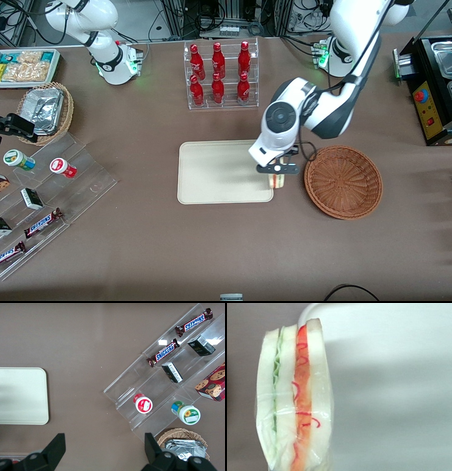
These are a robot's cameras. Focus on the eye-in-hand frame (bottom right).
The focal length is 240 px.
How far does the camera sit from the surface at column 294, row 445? Roughly 13.4 cm.
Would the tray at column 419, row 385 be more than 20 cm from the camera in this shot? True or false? True.
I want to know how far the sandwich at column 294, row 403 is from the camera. Roughly 14.7 cm.
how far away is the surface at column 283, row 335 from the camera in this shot Roughly 18.4 cm.
